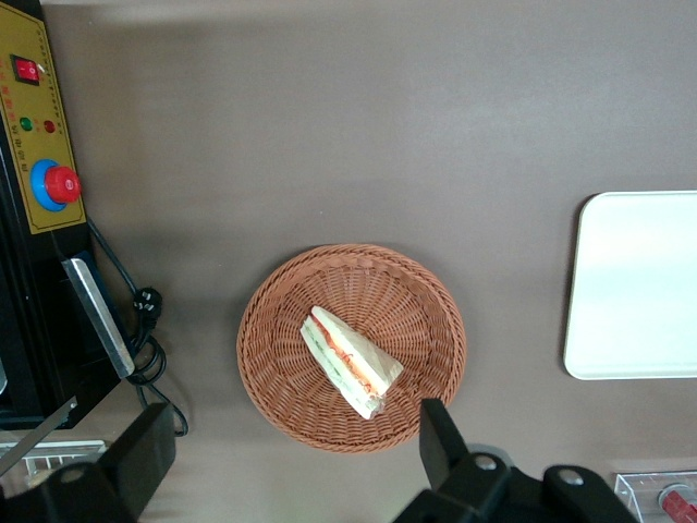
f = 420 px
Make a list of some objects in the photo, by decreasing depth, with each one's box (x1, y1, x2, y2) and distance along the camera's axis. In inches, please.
clear plastic container: [614, 471, 697, 523], 25.7 in
white tray: [564, 191, 697, 379], 22.9 in
brown wicker basket: [237, 244, 466, 452], 22.0 in
wrapped sandwich: [301, 306, 403, 419], 19.2 in
black machine: [0, 0, 119, 429], 18.2 in

